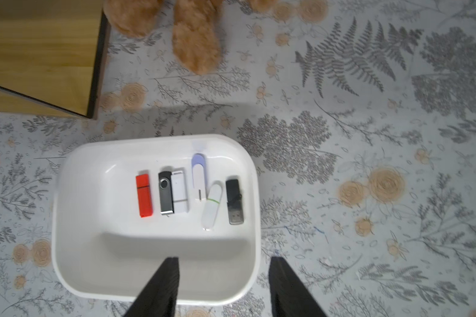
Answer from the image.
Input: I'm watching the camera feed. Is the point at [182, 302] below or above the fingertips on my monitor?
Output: below
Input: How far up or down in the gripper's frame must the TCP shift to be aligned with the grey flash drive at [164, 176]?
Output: down 2.8 in
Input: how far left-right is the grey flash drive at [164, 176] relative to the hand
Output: left 3.4 in
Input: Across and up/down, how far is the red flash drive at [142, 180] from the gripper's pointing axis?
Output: left 4.7 in, down 3.1 in
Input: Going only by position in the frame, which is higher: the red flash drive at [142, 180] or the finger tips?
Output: the red flash drive at [142, 180]
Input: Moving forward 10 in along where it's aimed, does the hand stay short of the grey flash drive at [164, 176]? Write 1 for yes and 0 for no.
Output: 0
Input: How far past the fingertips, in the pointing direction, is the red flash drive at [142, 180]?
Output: 7.2 in
